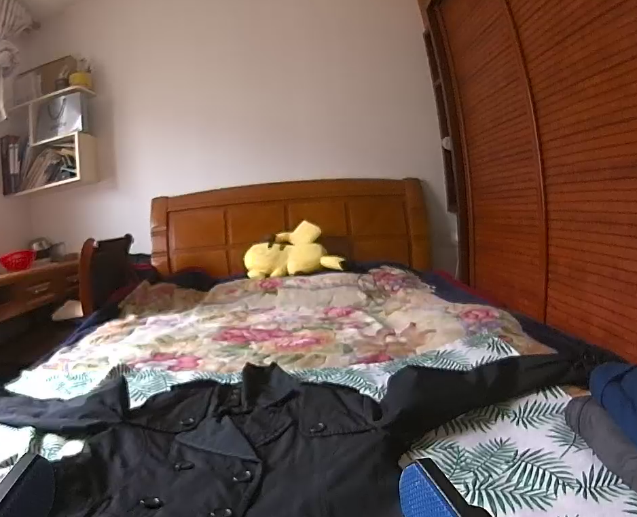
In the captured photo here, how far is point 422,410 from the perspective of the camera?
23.27 inches

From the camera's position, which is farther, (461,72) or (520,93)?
(461,72)

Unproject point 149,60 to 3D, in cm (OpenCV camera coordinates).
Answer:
(-93.3, -125.2, 219.1)

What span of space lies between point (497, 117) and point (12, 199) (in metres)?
2.57

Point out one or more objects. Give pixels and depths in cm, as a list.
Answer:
- leaf-print bedsheet [530,471]: 45.3 cm

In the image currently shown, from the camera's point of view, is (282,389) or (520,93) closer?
(282,389)

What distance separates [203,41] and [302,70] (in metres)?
0.61

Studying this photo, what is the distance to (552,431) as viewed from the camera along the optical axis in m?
0.52

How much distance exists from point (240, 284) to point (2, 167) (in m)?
1.64

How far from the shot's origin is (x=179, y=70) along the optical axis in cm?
221.0

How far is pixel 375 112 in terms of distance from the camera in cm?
227.8

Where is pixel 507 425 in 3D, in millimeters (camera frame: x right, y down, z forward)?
(311, 241, 576)

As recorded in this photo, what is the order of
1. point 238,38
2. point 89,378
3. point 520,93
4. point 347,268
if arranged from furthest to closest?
point 238,38 → point 347,268 → point 520,93 → point 89,378

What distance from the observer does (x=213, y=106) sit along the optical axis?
7.344 ft

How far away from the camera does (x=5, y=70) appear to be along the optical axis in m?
1.73

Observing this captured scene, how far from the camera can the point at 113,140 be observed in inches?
87.26

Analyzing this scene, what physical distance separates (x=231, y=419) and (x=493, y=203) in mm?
1365

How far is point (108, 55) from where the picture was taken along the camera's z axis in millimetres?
2167
